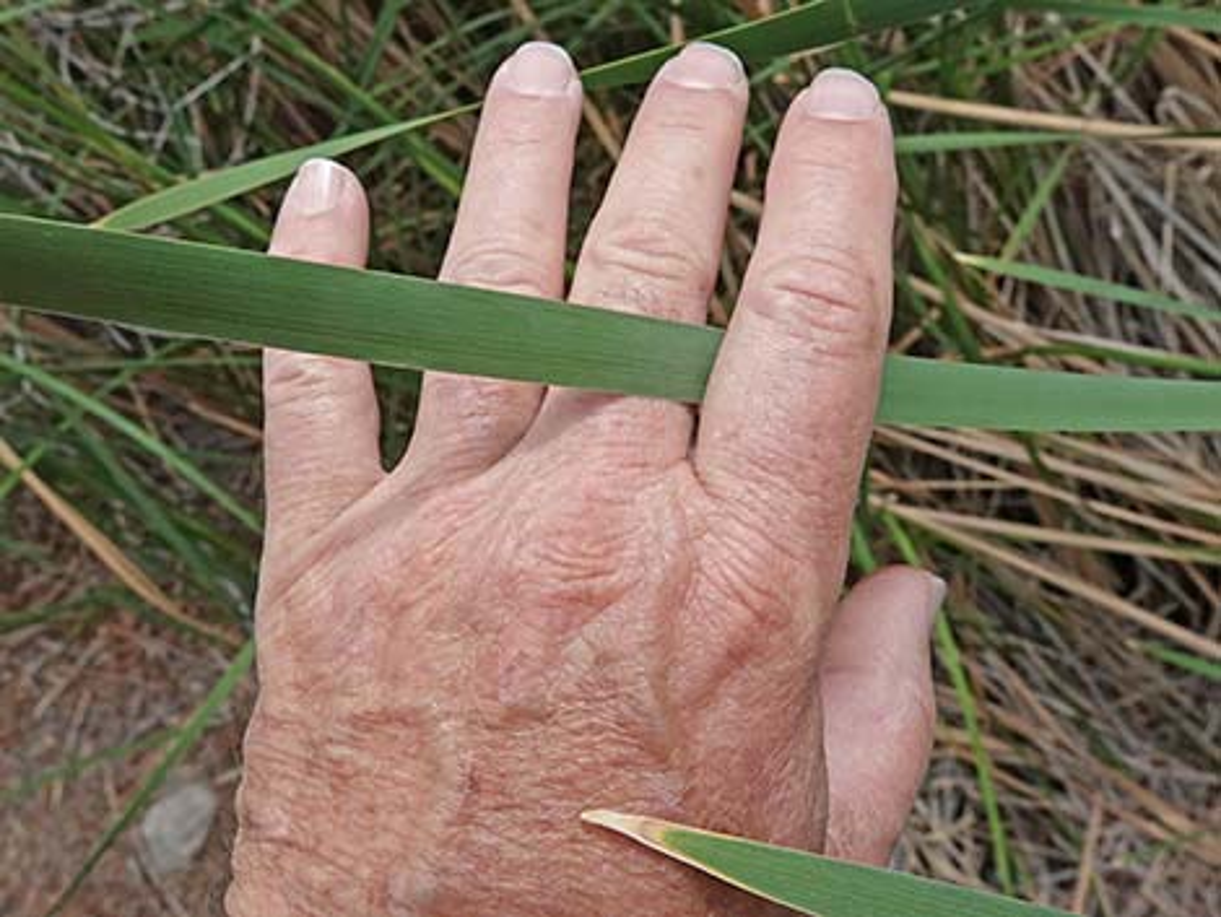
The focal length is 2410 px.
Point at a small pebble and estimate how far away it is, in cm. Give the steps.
Location: (177, 827)
Opposite edges: (149, 871), (203, 783)
Size in pixels = √((203 − 149)² + (871 − 783)²) = 103 px
True size ≈ 2.8 cm
Distance = focal length × true size / size in pixels = 2410 × 2.8 / 103 = 65.5 cm
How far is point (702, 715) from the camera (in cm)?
33.4
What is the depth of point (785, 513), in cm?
33.8
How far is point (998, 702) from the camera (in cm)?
56.9
